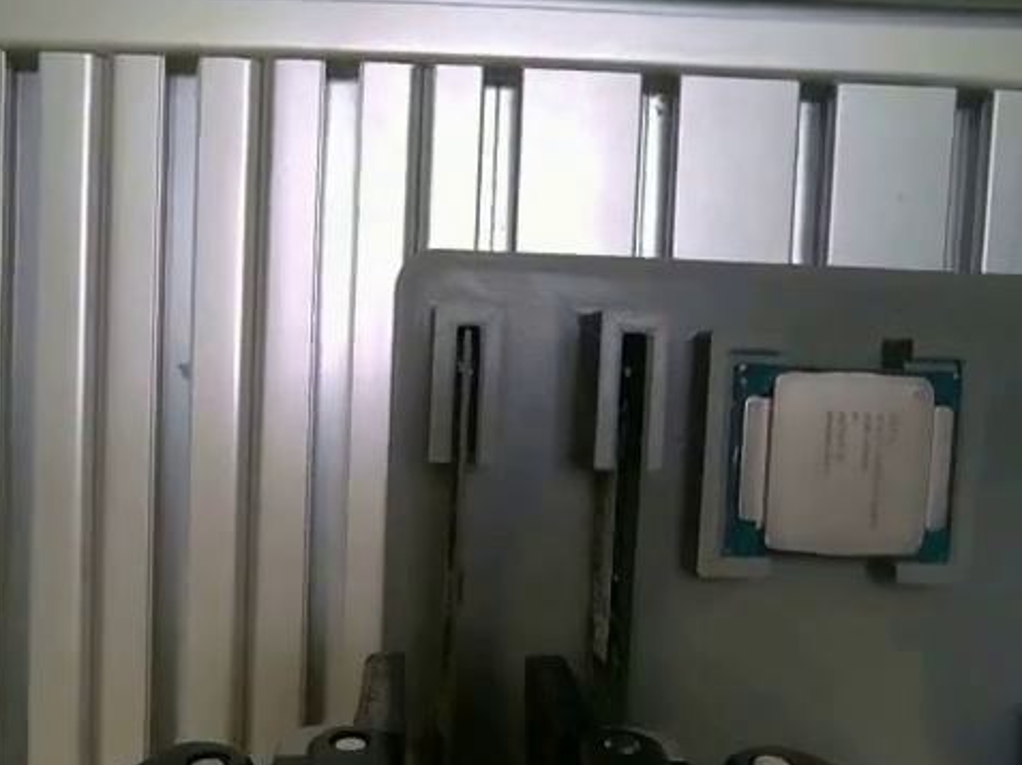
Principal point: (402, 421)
Input: Using a camera-centered coordinate system with x right, y up, z forward, where is the processor chip, in centimetres?
Output: (10.3, -0.9, 19.2)
